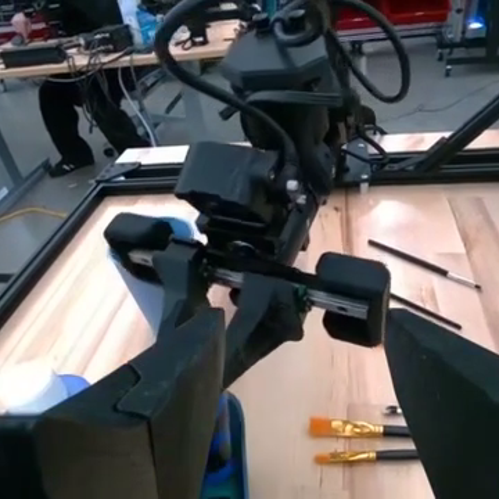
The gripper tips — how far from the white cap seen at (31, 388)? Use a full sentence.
The white cap seen at (31, 388) is located 175 millimeters from the end effector's fingertips.
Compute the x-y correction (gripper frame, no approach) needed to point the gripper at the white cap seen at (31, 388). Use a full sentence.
The sideways and vertical offset from the gripper's axis to the white cap seen at (31, 388) is 127 millimeters left and 83 millimeters down.
